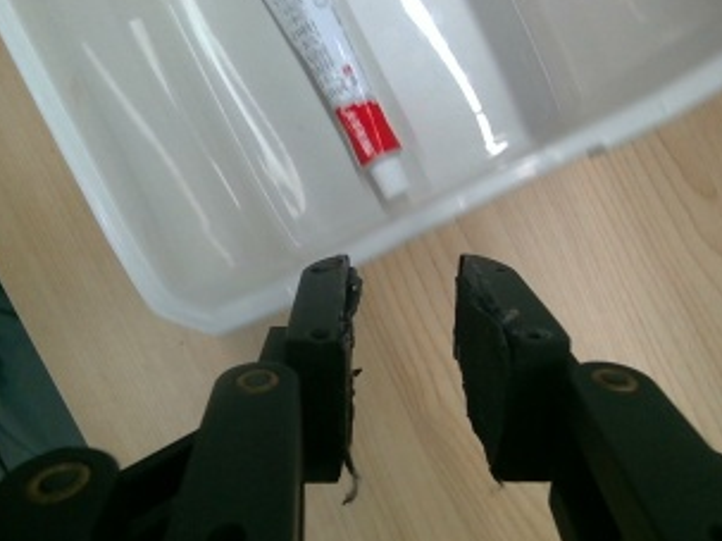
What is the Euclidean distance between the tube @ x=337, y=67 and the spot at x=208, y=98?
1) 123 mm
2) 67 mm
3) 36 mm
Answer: 2)
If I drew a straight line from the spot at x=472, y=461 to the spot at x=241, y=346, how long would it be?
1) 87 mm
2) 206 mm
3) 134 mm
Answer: 3)
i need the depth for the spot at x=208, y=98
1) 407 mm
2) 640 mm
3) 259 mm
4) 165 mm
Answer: 3)
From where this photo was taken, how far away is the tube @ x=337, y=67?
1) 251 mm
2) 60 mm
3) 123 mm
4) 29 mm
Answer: 1)
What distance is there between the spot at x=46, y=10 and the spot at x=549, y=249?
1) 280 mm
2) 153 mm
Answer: 1)
